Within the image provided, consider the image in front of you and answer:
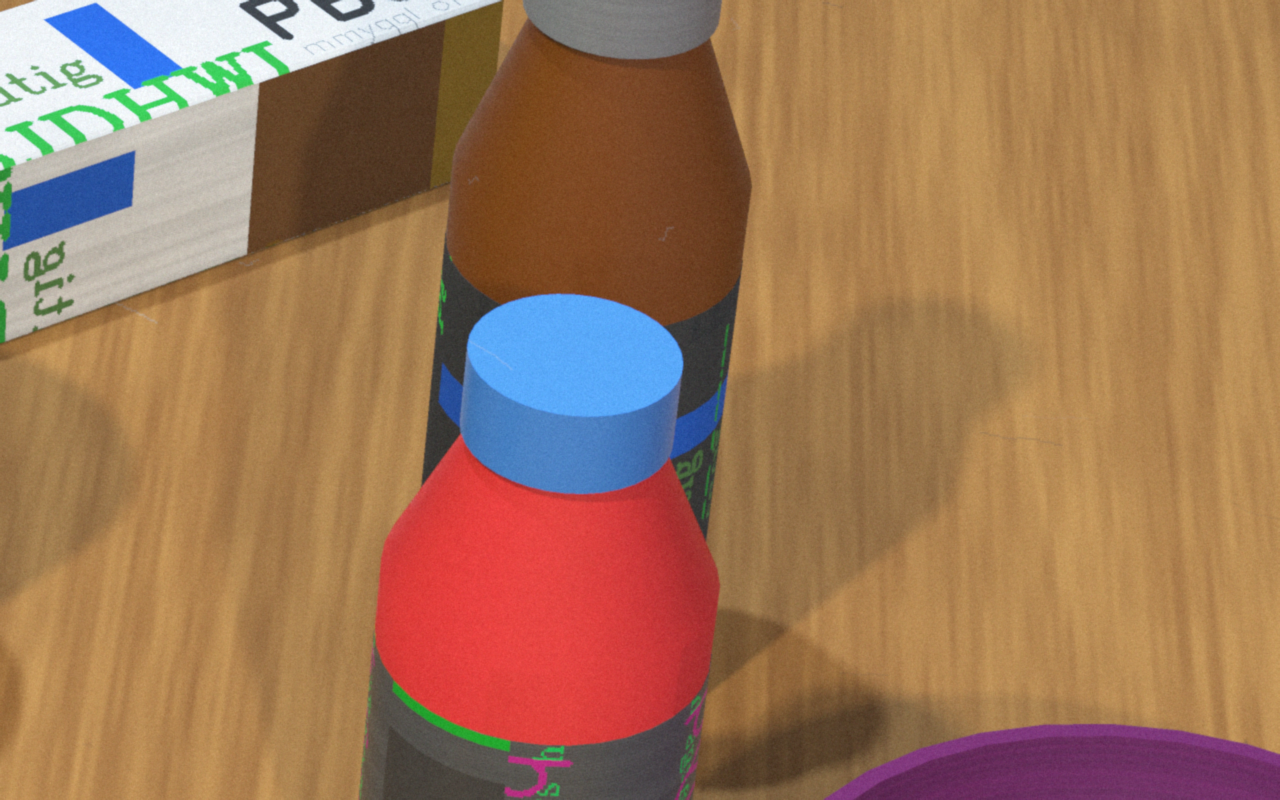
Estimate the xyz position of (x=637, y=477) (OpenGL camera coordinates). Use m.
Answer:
(0.000, -0.011, -0.789)

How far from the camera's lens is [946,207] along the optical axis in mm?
1064

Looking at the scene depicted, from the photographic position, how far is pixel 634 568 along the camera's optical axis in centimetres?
79.4

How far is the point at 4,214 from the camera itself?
98.0 cm

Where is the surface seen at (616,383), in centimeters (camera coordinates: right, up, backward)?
(-0.3, 0.2, -78.6)

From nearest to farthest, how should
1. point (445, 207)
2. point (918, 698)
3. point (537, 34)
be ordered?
point (537, 34) < point (918, 698) < point (445, 207)

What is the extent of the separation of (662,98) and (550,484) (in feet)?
0.30

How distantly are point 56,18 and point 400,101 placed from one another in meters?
0.06

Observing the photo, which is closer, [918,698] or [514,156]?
[514,156]

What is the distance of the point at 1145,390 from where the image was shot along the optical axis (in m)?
1.02

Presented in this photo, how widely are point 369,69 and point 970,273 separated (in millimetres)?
117

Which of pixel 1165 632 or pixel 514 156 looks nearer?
pixel 514 156

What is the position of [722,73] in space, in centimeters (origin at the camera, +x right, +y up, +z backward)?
(1.6, 6.3, -109.6)

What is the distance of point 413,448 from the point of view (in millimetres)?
983

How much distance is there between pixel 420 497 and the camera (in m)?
0.81

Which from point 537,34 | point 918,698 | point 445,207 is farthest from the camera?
point 445,207

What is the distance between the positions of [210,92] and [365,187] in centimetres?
4.8

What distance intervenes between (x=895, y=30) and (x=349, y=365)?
16.6cm

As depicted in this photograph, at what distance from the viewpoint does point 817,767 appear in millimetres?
921

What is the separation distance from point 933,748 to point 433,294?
19.8 centimetres

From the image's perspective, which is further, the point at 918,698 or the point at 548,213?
the point at 918,698

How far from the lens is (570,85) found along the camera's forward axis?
85.6 cm

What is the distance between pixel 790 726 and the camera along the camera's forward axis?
0.93 m
